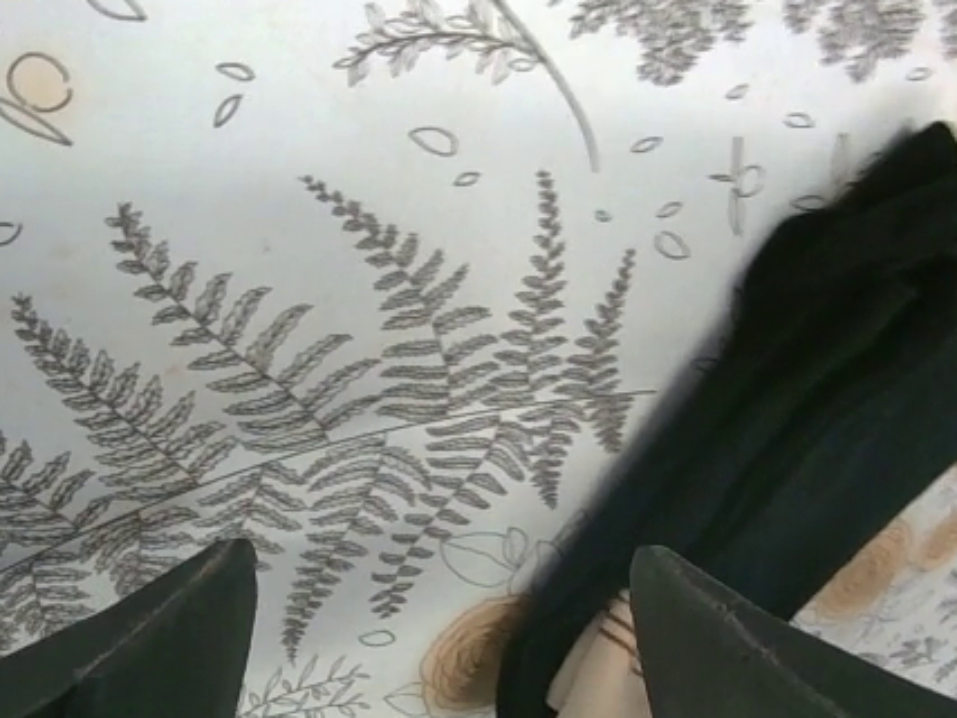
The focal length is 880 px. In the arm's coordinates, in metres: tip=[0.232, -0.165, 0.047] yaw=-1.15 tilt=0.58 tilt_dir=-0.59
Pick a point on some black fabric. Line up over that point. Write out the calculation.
Black fabric: at (866, 366)
Spot straight below the gripper: (364, 475)
Offset right in the image ~ 0.114 m
Offset up in the image ~ 0.006 m
Image right, in the arm's axes = (cos(yaw), sin(yaw)) = (cos(-1.15), sin(-1.15)) = (0.408, -0.913)
Image up, in the arm's axes = (-sin(yaw), cos(yaw)) = (0.913, 0.408)
Move = offset right * image right + offset up * image up = 0.114 * (0.408, -0.913) + 0.006 * (0.913, 0.408) = (0.052, -0.102) m
Target = tip + move = (0.232, -0.165) + (0.052, -0.102) = (0.284, -0.267) m
Distance to move = sqrt(0.052**2 + (-0.102)**2) = 0.114 m
Lined up to begin with (within 0.02 m)? 0.114 >= 0.02, so no
